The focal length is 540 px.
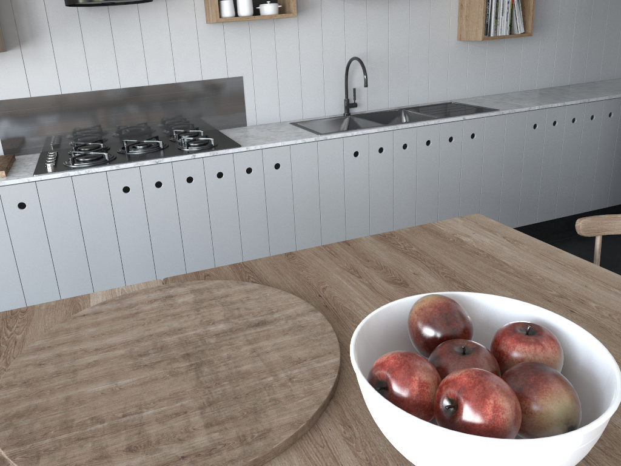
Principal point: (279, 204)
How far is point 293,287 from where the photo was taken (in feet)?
4.01

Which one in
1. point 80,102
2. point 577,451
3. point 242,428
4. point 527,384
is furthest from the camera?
point 80,102

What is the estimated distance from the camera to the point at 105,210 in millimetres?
2545

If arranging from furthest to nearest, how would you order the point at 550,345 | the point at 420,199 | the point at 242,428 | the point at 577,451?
the point at 420,199 → the point at 242,428 → the point at 550,345 → the point at 577,451

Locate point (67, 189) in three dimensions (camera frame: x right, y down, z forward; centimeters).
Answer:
(-97, -7, 246)

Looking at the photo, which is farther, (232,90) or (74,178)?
(232,90)

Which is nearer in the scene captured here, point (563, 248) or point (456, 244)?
point (456, 244)

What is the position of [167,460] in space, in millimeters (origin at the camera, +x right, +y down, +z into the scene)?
(-151, 347, 727)

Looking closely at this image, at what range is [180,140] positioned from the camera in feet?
9.56

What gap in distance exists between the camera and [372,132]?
2.91 metres

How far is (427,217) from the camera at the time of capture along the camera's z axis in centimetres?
320

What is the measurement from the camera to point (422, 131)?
3.02 metres

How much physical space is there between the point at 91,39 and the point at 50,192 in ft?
2.99

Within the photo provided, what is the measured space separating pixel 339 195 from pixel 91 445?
2.30 metres

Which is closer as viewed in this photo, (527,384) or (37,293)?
(527,384)

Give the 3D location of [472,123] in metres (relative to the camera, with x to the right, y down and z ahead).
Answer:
(1.12, -0.47, 3.12)

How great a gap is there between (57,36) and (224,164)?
43.8 inches

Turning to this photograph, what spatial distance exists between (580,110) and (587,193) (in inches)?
23.2

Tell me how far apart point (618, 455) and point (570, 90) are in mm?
3601

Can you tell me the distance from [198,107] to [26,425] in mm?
2480

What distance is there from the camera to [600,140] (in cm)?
350

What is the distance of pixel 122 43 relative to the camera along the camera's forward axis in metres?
2.89

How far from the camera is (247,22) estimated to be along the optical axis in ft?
10.1
